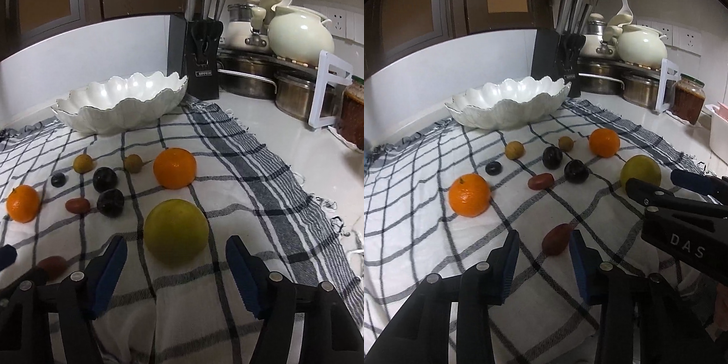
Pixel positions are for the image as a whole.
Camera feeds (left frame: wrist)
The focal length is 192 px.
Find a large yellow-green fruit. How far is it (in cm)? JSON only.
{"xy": [176, 232], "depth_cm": 12.1}
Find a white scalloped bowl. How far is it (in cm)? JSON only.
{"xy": [124, 103], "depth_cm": 24.0}
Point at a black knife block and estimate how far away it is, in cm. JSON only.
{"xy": [203, 63], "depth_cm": 36.9}
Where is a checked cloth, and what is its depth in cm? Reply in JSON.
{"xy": [236, 165], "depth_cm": 22.5}
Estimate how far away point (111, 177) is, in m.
0.198
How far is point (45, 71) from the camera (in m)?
0.368
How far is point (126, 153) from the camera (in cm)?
26.0
